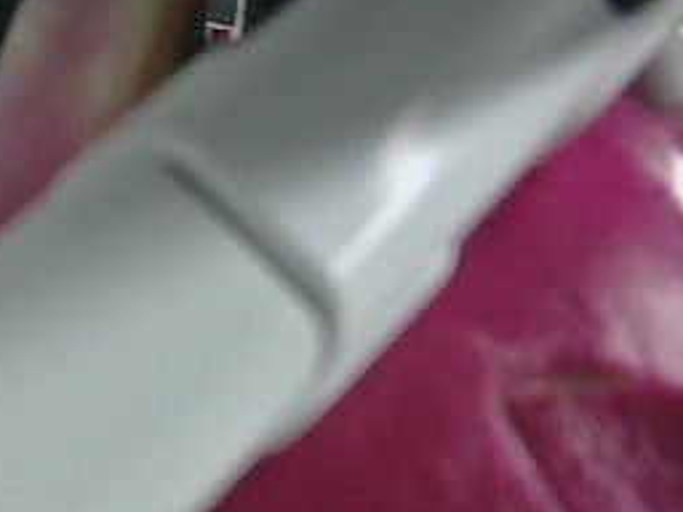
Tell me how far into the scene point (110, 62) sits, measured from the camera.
3.3 inches
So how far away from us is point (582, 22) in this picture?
3.0 inches
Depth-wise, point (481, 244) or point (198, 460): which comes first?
point (198, 460)
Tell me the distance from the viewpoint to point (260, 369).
2.6 inches
